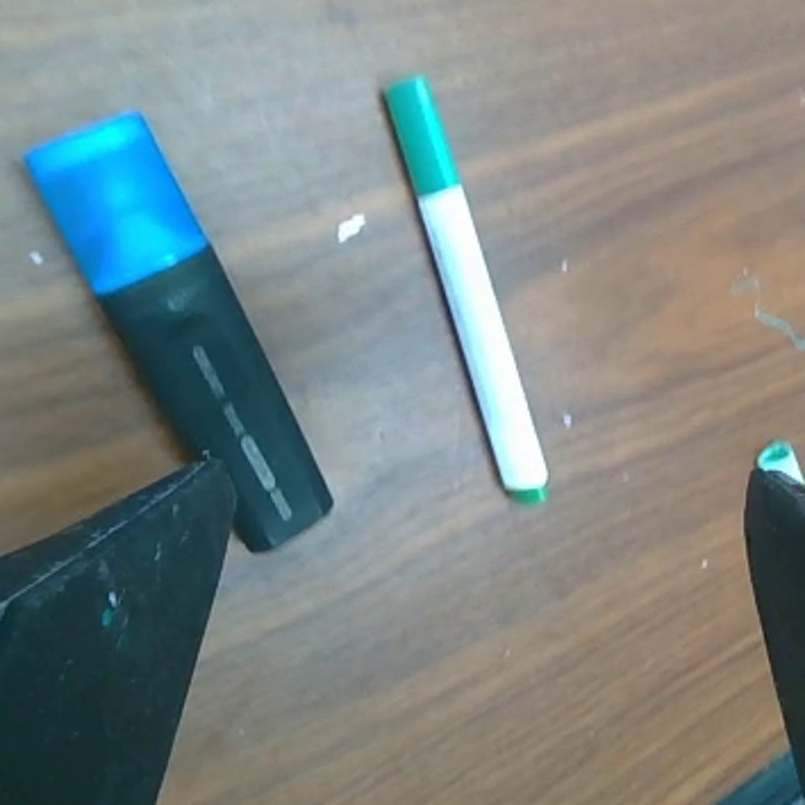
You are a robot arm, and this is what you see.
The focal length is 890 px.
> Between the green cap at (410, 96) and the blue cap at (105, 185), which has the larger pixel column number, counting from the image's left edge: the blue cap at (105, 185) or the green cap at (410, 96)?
The green cap.
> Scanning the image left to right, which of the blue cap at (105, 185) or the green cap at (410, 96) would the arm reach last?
The green cap.
